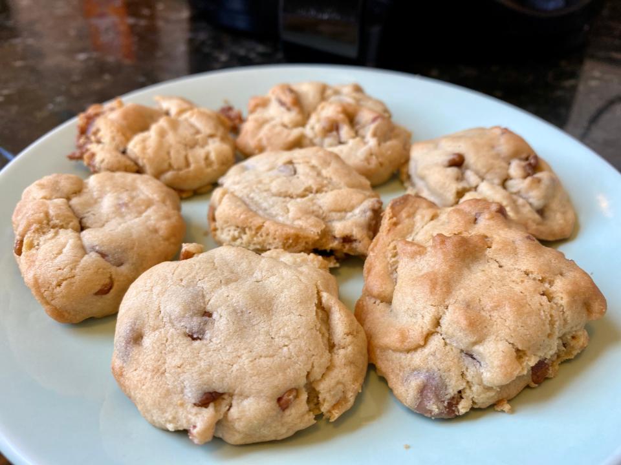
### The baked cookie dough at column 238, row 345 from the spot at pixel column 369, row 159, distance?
~9.8 centimetres

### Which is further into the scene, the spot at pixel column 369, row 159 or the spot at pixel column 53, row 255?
the spot at pixel column 369, row 159

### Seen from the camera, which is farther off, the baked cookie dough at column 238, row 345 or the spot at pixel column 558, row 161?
the spot at pixel column 558, row 161

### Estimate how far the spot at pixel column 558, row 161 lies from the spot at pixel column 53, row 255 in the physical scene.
~17.6 centimetres

